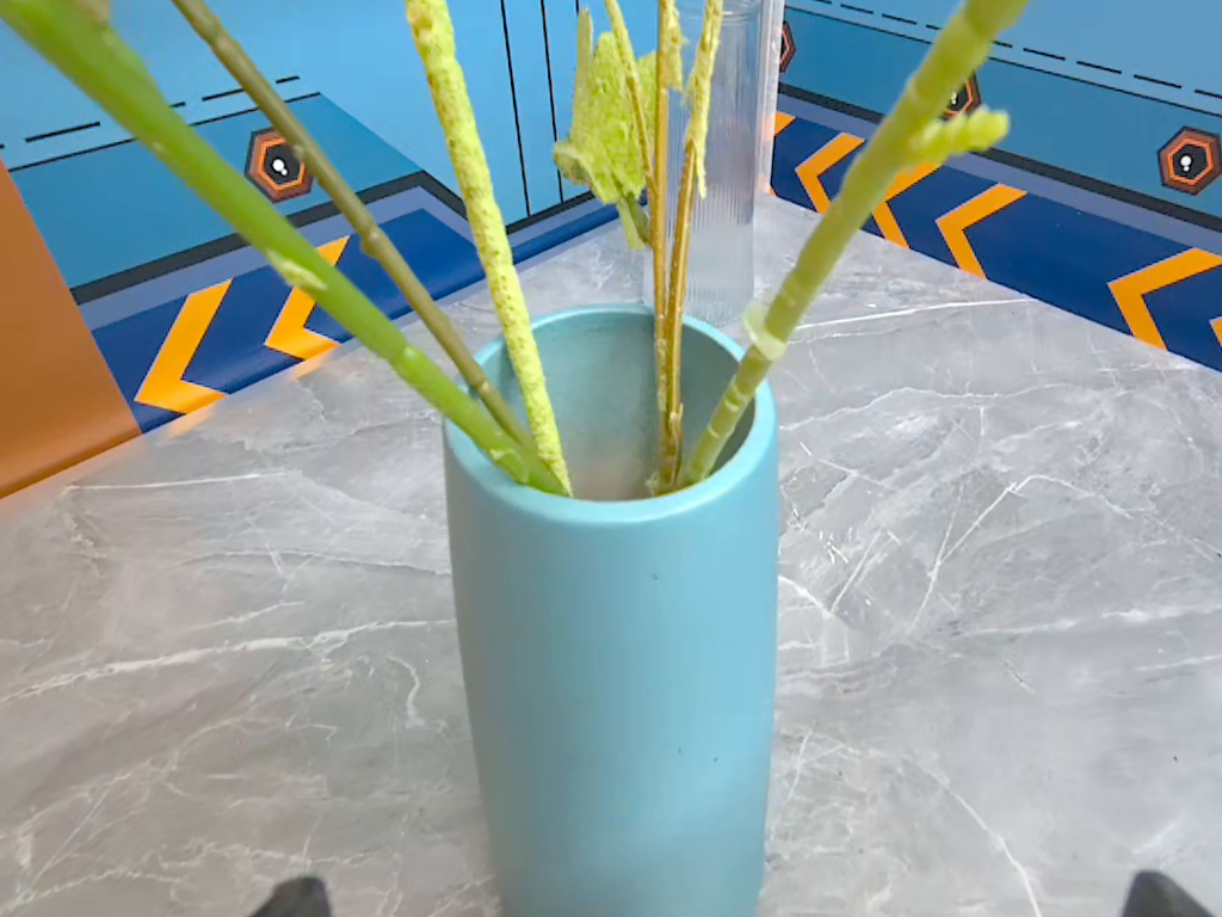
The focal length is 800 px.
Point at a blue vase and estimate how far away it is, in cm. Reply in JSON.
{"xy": [611, 588], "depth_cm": 15.7}
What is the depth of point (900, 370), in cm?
57.1
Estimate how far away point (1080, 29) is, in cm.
61.4
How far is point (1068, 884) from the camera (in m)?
0.319
